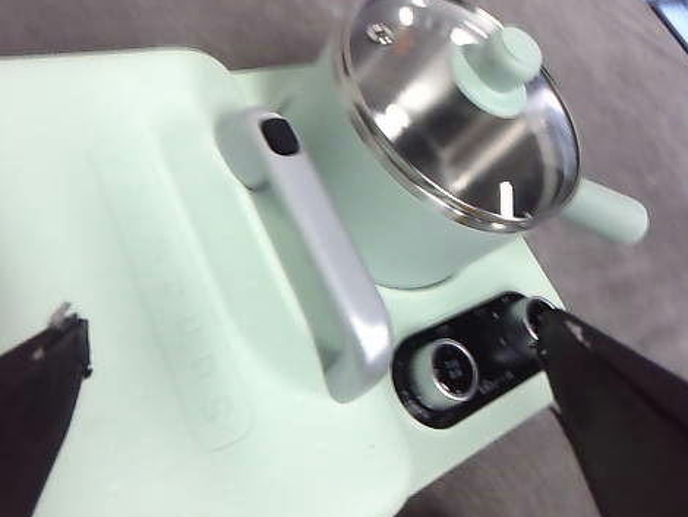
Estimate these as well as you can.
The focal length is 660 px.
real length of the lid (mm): 149
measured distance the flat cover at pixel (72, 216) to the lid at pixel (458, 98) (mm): 192
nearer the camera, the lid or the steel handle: steel handle
